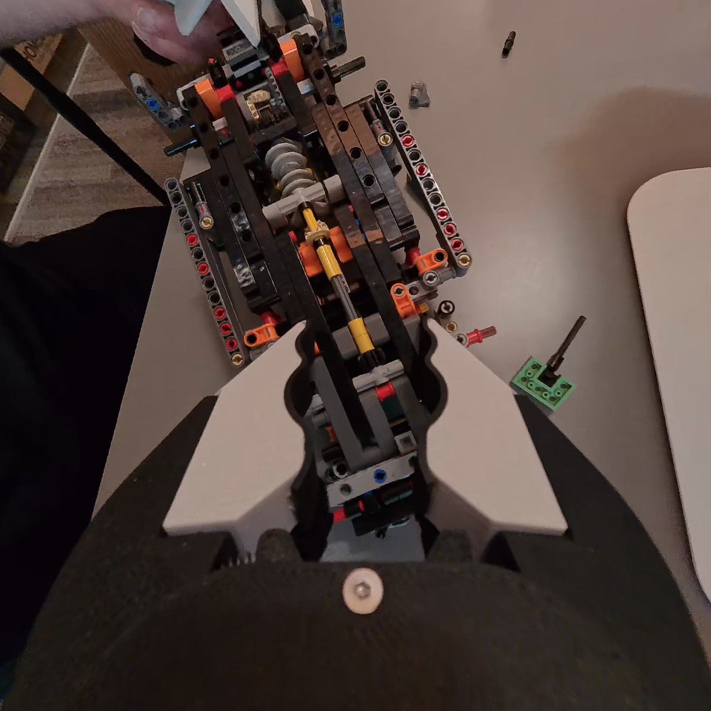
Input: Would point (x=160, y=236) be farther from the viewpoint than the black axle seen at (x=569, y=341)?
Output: Yes.
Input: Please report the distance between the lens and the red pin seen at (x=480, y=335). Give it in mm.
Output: About 161 mm.
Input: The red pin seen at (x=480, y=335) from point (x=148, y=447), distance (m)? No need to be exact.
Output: About 0.20 m.
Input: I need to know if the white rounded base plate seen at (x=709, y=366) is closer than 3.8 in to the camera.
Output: No.
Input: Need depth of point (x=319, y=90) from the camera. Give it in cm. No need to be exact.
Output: About 17 cm.
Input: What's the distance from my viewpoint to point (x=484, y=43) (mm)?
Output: About 244 mm.
